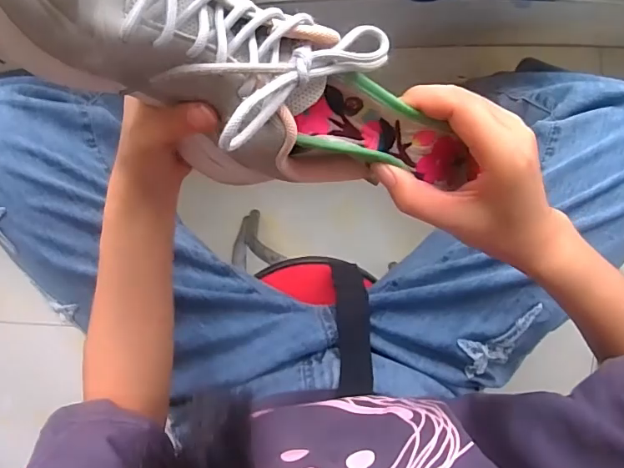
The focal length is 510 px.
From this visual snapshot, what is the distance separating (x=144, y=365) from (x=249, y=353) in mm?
123

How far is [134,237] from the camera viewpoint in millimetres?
317

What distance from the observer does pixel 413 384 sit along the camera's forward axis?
17.45 inches

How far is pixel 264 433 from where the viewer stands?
331 mm

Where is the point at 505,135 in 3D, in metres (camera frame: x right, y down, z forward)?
(0.091, -0.043, 0.224)

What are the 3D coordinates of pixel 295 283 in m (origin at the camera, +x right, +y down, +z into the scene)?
(-0.019, 0.059, 0.606)

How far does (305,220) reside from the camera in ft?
2.852

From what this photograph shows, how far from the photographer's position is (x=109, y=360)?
337mm

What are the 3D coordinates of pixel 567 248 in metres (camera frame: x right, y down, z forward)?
(0.148, 0.013, 0.270)

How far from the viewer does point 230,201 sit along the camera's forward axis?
79.1 centimetres

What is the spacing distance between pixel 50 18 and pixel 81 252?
25.2 centimetres

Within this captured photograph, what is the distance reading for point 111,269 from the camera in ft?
1.062

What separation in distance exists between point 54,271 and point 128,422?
144 mm

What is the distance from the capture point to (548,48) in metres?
0.750

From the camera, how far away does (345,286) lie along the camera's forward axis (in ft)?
1.679
